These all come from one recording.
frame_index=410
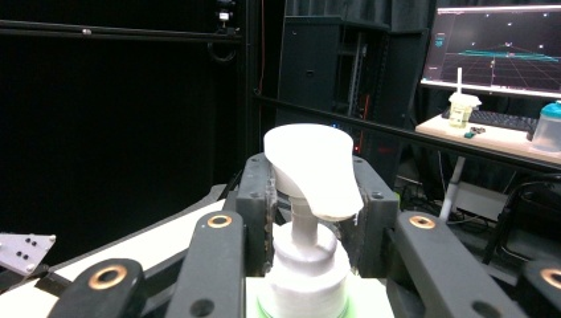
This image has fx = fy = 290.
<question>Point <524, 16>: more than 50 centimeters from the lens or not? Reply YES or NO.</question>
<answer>YES.</answer>
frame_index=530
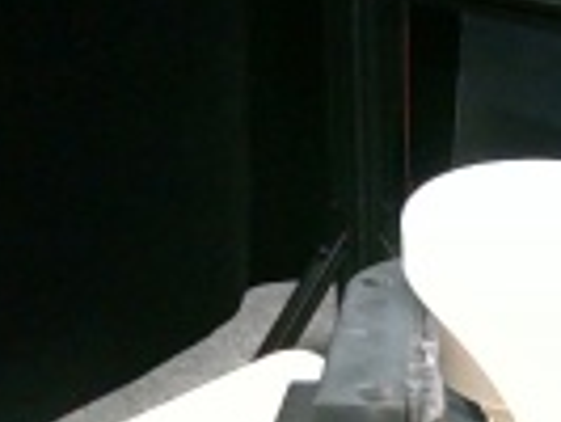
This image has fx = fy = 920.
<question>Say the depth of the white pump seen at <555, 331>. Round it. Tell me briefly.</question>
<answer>About 8 centimeters.</answer>
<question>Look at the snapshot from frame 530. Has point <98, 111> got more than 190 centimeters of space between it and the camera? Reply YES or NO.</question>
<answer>NO.</answer>
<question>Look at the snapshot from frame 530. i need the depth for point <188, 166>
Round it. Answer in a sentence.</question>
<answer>It's 146 centimeters away.</answer>
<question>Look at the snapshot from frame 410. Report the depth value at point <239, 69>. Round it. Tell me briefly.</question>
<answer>Roughly 146 centimeters.</answer>
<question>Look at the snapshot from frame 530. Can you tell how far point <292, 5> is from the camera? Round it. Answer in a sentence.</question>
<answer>The camera is 149 centimeters from point <292, 5>.</answer>
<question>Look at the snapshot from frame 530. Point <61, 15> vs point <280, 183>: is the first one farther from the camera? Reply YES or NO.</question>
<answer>NO.</answer>
